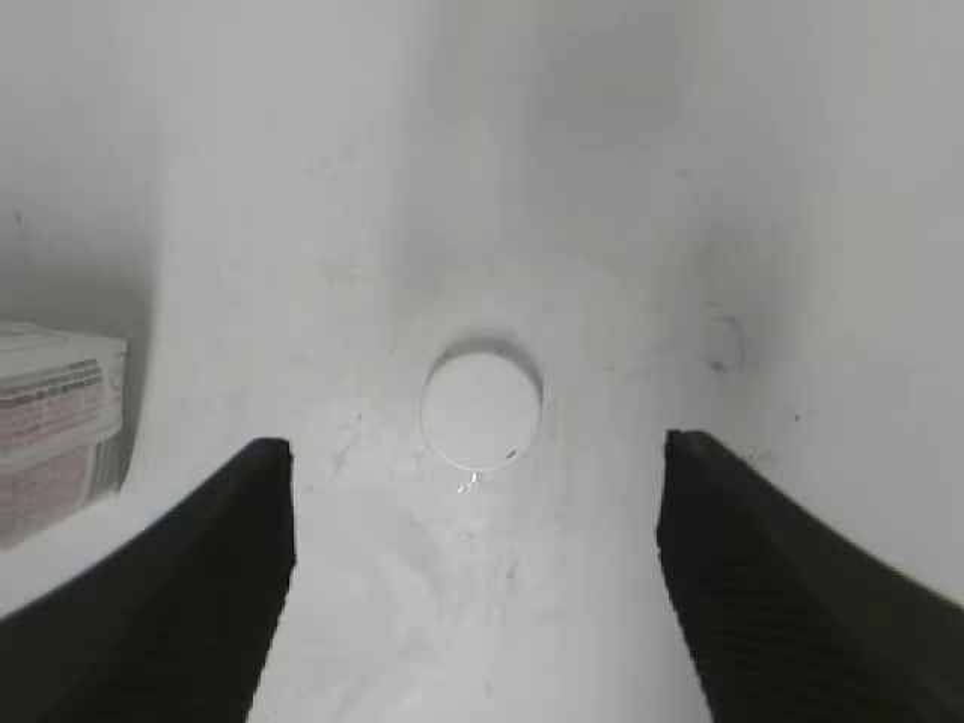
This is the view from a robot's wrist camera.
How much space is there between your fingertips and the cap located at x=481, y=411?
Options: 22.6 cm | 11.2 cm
11.2 cm
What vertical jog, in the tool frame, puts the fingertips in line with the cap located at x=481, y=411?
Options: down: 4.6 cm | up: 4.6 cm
down: 4.6 cm
